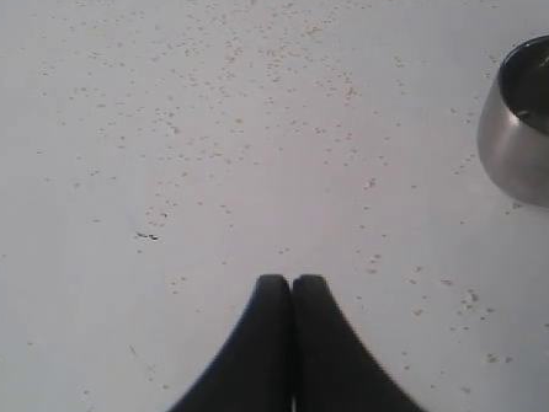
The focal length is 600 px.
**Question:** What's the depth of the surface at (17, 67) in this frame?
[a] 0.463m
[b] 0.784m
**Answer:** [a]

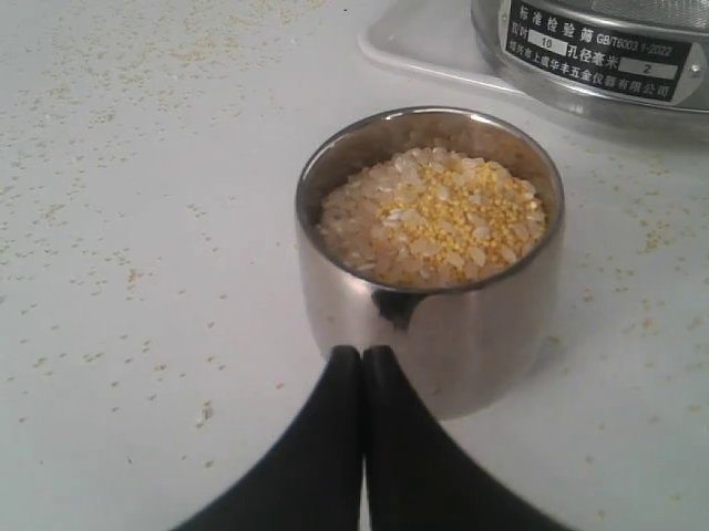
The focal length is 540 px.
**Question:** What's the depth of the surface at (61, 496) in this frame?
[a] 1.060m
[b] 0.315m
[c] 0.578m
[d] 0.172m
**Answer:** [d]

